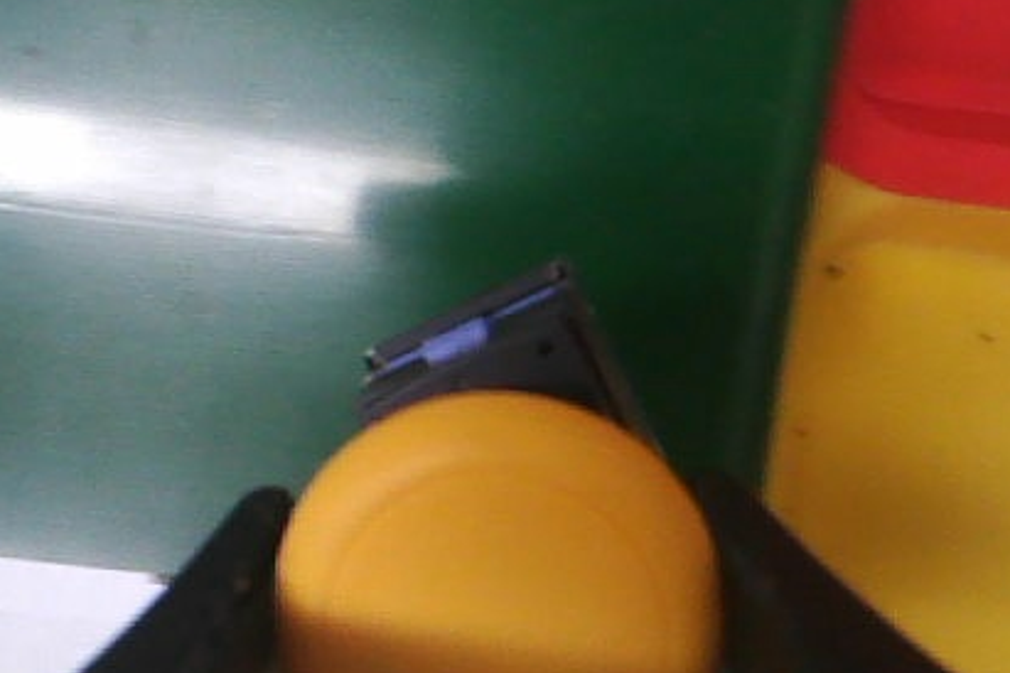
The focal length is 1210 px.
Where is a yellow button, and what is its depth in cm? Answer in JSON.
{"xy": [497, 583], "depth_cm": 9.4}
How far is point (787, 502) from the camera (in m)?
0.29
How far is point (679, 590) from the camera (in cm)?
9.5
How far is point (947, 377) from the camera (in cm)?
28.8
